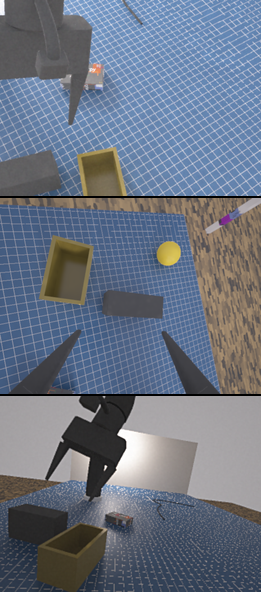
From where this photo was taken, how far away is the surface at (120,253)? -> ~29.5 centimeters
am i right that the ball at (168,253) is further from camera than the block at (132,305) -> yes
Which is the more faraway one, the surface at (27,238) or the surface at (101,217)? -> the surface at (101,217)
